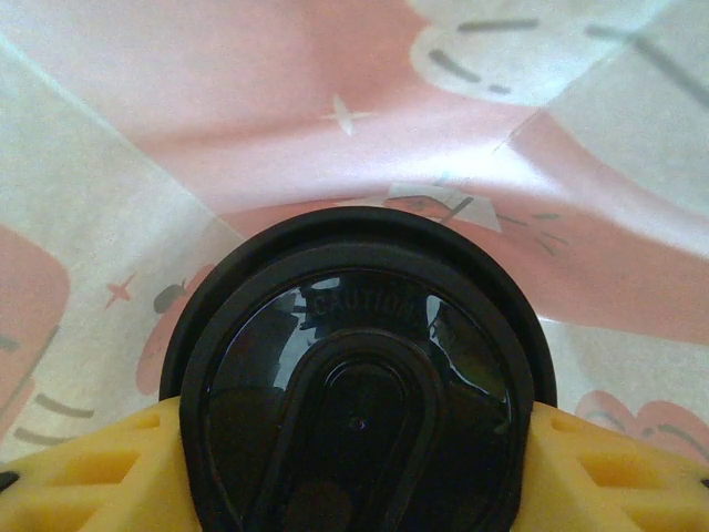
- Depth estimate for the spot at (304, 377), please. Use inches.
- Its depth is about 3.3 inches.
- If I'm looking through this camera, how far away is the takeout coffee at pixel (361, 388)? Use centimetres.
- 8.5 centimetres from the camera.
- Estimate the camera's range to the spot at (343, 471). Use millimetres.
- The camera is 84 millimetres from the spot at (343, 471).
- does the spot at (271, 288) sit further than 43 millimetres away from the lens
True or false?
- True
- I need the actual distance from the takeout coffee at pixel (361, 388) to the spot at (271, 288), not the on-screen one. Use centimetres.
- It's about 2.6 centimetres.
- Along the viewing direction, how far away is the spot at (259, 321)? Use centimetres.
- The camera is 8.5 centimetres from the spot at (259, 321).
